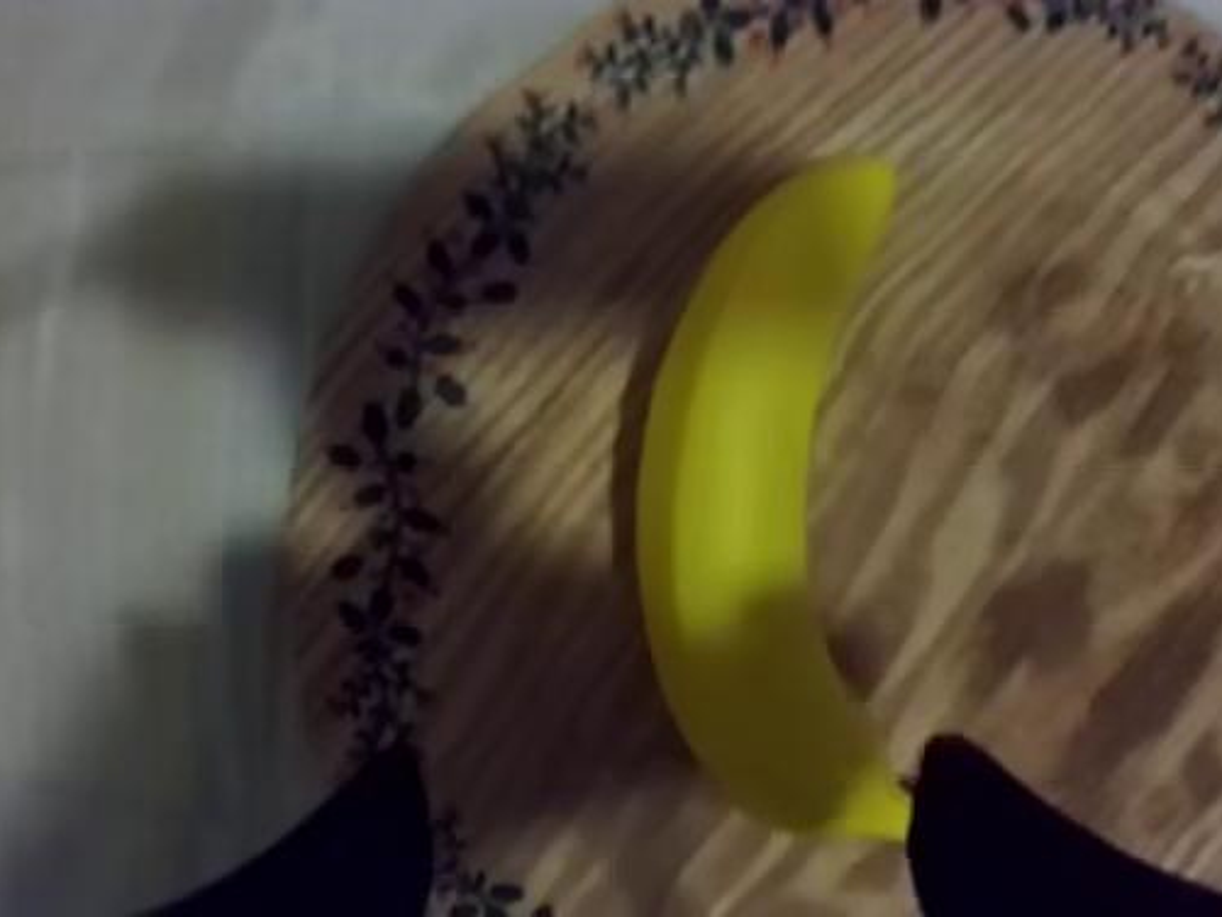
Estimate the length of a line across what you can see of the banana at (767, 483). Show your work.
True span ≈ 14.7 cm
Edge pixels: (761, 200), (776, 824)
Span in pixels = √((776 - 761)² + (824 - 200)²) = 624 px
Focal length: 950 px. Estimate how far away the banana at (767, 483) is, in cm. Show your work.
Depth = focal length · true span / span in pixels = 950 · 14.7 / 624 = 22.4 cm
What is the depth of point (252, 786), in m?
0.226
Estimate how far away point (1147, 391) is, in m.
0.216
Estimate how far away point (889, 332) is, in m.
0.218
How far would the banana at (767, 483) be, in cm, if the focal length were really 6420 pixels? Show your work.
Depth = focal length · true span / span in pixels = 6420 · 14.7 / 624 = 151.2 cm
